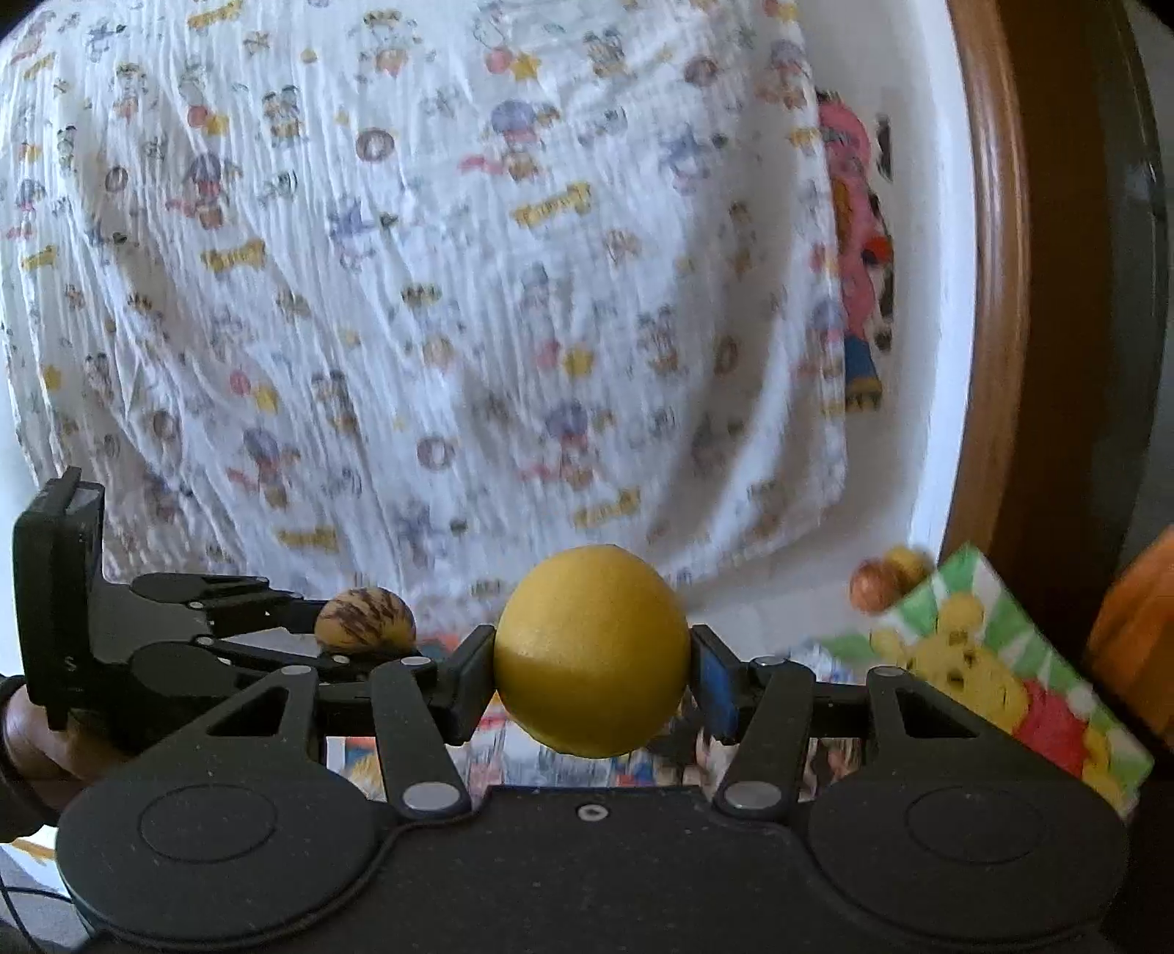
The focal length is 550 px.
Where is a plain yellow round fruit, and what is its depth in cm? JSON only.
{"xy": [593, 634], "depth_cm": 11.6}
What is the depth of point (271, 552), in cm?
51.6
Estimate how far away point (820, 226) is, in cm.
47.1
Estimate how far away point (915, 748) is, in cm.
6.1
